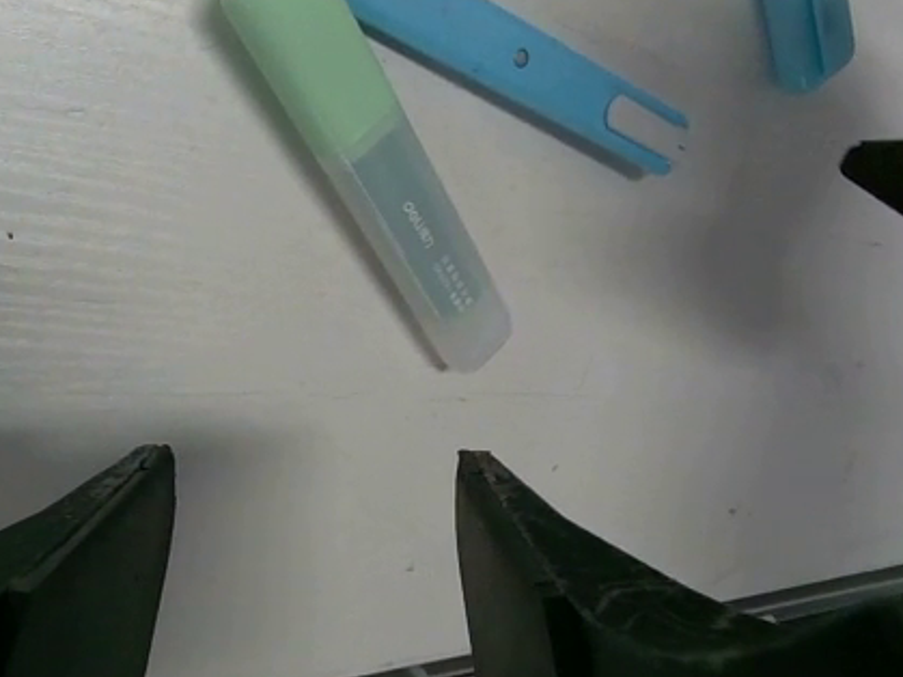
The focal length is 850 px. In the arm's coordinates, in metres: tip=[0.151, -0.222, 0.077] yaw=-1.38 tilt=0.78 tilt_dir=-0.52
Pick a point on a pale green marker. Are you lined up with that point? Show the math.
Pale green marker: at (283, 3)
Where the gripper would land, going straight down: (174, 370)
Error right in the picture ≈ 0.022 m
Error up in the picture ≈ 0.080 m
Picture right, in the arm's axes = (cos(yaw), sin(yaw)) = (cos(-1.38), sin(-1.38)) = (0.190, -0.982)
Picture up, in the arm's axes = (-sin(yaw), cos(yaw)) = (0.982, 0.190)
Move = error right · picture right + error up · picture up = 0.022 · (0.190, -0.982) + 0.080 · (0.982, 0.190) = (0.083, -0.006) m
Target = tip + move = (0.151, -0.222) + (0.083, -0.006) = (0.234, -0.228) m
Distance to move = √(0.083² + (-0.006)²) = 0.083 m
Lined up (within 0.02 m)? 0.083 ≥ 0.02, so no
